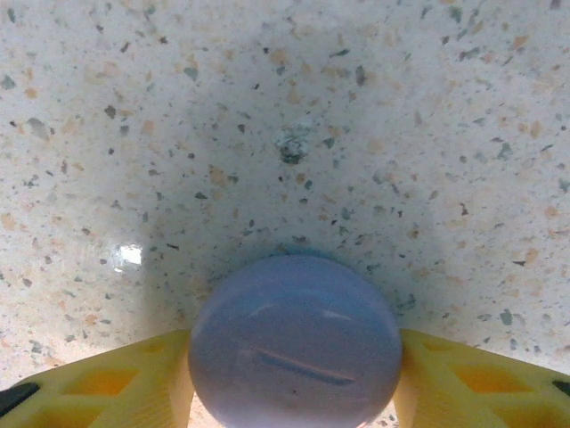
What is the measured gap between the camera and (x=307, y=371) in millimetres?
73

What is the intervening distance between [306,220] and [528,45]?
58 mm

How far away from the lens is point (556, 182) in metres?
0.079

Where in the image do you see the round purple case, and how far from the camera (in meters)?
(294, 339), 0.072 meters

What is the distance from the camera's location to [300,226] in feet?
0.274

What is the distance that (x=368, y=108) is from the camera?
74mm

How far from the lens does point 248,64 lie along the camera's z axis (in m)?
0.072

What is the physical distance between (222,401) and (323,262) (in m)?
0.038

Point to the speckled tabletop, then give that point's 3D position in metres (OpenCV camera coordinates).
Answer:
[285,89], at (0.000, -0.027, 0.073)

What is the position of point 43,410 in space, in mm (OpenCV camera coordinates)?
(-40, 32, 57)

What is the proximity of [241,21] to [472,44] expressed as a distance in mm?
47

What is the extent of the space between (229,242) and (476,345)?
0.073 metres

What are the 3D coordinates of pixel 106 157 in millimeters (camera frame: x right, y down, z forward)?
(-41, -14, 79)

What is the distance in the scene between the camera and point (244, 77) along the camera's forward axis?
7.2cm

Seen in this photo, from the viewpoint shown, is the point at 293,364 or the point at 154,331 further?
the point at 154,331

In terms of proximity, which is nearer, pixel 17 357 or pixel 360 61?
pixel 360 61

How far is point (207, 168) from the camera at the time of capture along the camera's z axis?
7.9cm

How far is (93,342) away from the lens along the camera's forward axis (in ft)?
0.316
